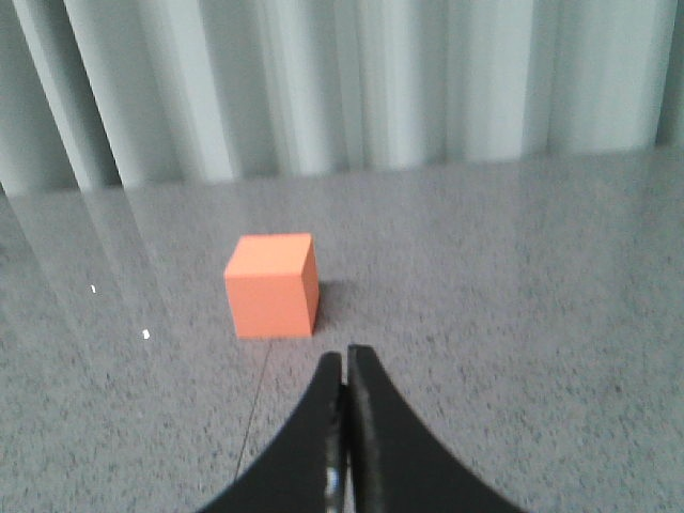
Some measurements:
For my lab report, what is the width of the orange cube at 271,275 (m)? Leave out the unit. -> 0.076
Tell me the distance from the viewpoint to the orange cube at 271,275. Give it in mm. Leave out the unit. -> 393
